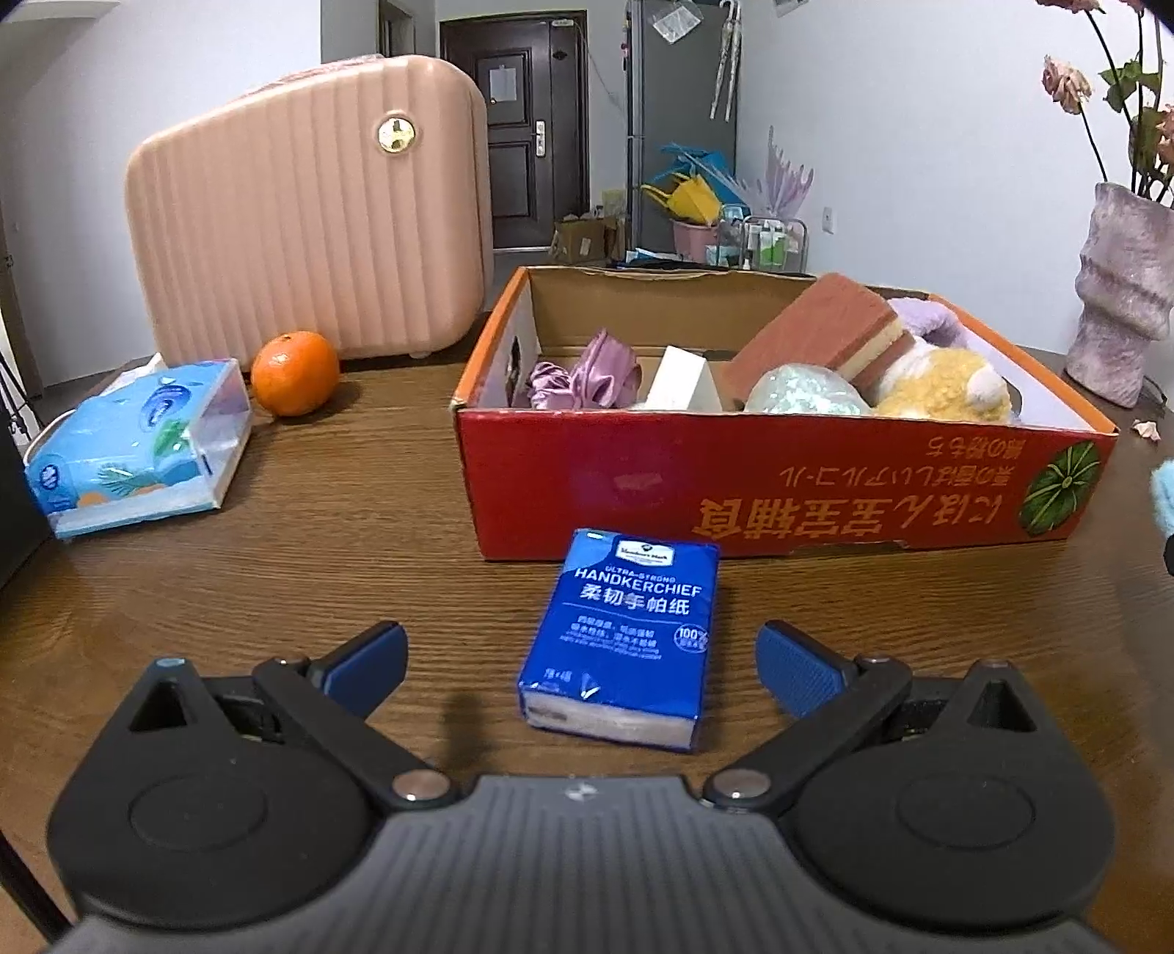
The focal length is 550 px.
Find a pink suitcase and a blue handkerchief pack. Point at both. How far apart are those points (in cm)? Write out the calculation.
Pink suitcase: at (309, 213), depth: about 31.7 cm
Blue handkerchief pack: at (621, 639), depth: about 15.9 cm
Offset across the image: about 31.5 cm
Depth offset = 31.7 - 15.9 = 15.8 cm
Straight-line distance = sqrt(offset across the image^2 + depth offset^2) = sqrt(31.5^2 + 15.8^2) = 35.2 cm
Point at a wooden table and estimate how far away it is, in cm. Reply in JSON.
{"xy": [331, 529], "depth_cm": 24.3}
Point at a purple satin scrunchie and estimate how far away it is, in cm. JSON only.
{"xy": [588, 371], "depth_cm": 25.0}
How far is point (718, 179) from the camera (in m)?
2.022
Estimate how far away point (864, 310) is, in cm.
25.0
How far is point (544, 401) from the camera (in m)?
0.263
